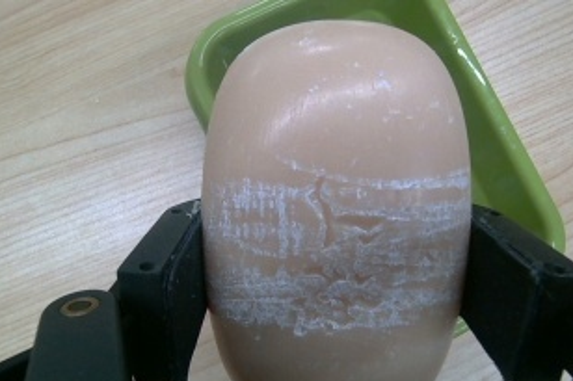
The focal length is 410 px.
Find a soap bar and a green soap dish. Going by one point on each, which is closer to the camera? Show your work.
Soap bar: pixel (335, 203), depth ≈ 6.5 cm
Green soap dish: pixel (508, 188), depth ≈ 14.0 cm
Compare the depths: 6.5 < 14.0
Answer: soap bar
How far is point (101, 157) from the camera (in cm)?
16.2
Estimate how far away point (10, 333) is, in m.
0.15
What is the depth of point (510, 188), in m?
0.14
